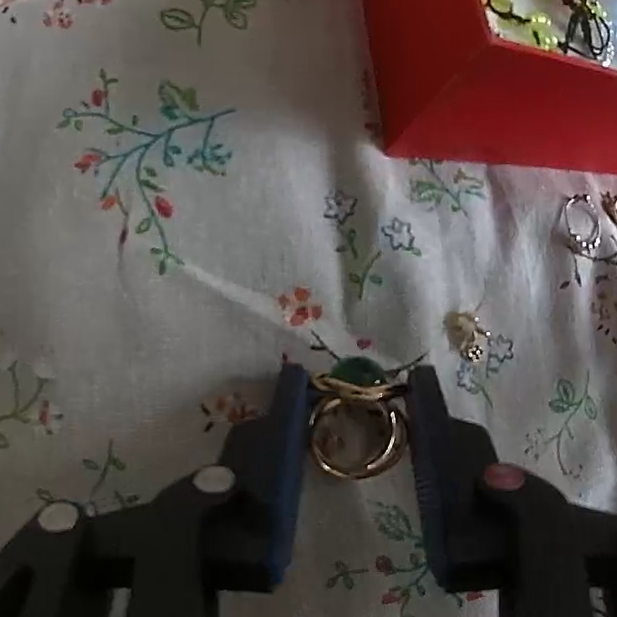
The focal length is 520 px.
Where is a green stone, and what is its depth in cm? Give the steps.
Position in the image: (359, 370)
Edges: (330, 371), (384, 371)
Apparent span = 384 - 330 = 54 px
Physical span ~ 1.4 cm
Distance from the camera = focal length * physical span / apparent span = 520 * 1.4 / 54 = 13.5 cm
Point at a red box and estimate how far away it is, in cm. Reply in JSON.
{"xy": [461, 95], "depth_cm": 11.8}
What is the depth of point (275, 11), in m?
0.141
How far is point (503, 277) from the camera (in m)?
0.151
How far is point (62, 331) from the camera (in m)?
0.106
